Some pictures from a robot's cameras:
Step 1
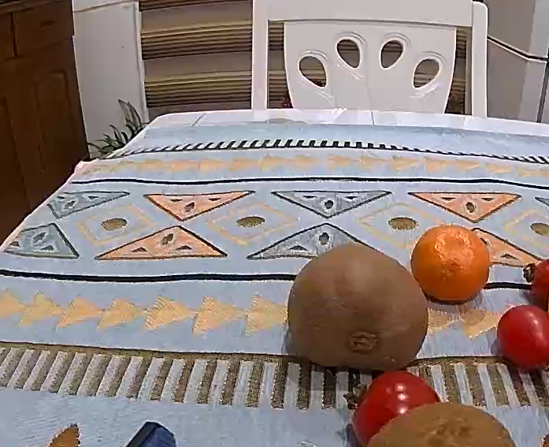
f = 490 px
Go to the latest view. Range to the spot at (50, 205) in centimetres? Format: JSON {"answer_cm": 36.0}
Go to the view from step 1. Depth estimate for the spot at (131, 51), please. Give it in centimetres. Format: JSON {"answer_cm": 181.1}
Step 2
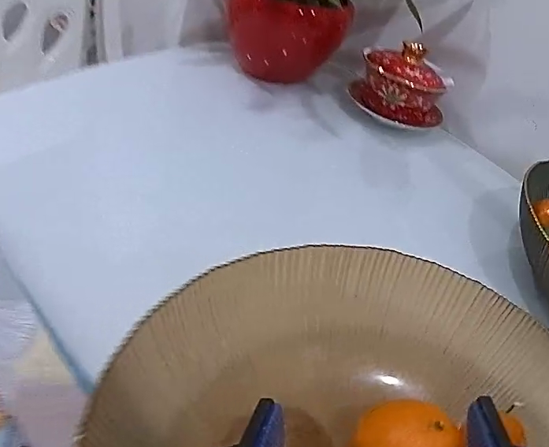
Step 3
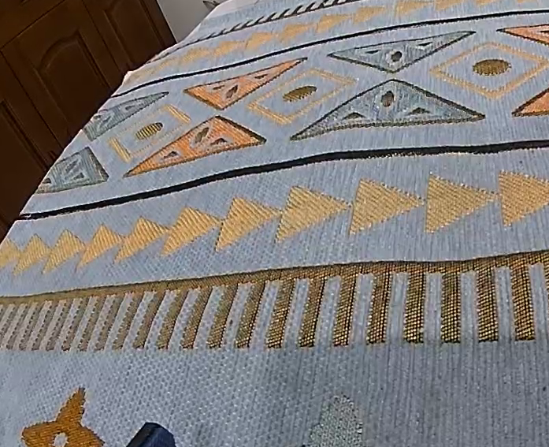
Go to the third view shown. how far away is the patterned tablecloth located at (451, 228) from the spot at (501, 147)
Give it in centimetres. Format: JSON {"answer_cm": 4.8}
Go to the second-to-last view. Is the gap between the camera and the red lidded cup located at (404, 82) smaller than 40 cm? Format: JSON {"answer": false}
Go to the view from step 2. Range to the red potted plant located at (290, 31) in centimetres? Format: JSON {"answer_cm": 52.0}
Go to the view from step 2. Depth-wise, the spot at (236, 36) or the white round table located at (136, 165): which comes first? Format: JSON {"answer": "white round table located at (136, 165)"}
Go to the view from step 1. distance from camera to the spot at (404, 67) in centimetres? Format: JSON {"answer_cm": 71.4}
